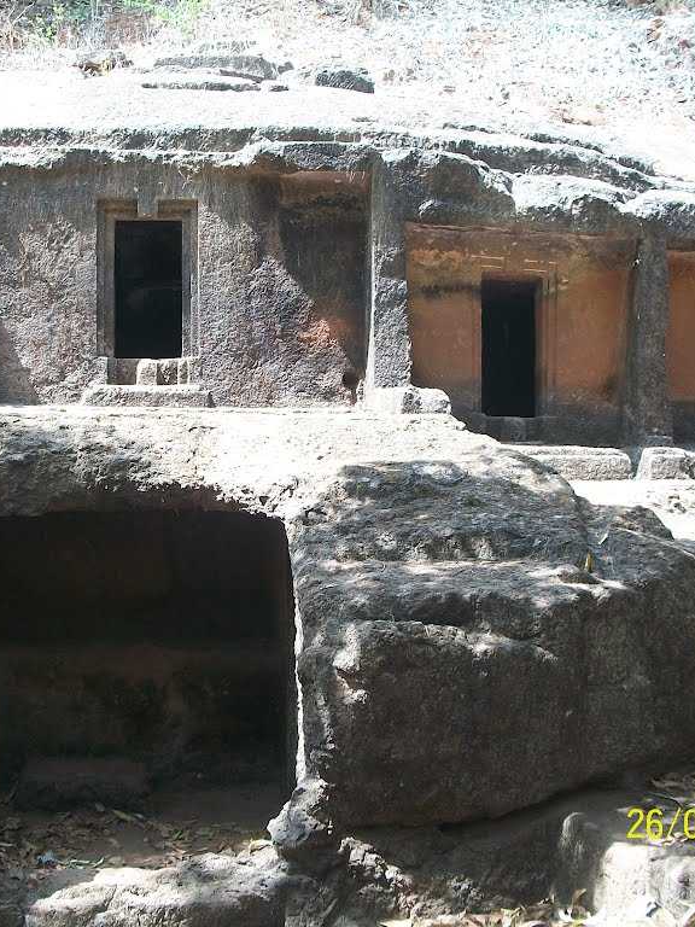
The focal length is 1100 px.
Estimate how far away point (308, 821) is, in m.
3.646
